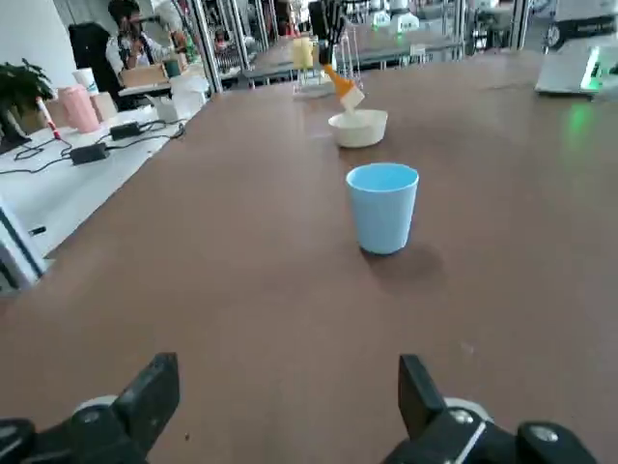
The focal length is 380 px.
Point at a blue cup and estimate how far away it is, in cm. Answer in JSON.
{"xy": [387, 203], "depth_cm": 38.0}
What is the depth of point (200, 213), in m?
0.586
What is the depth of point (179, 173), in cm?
75.9
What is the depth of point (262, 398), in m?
0.291
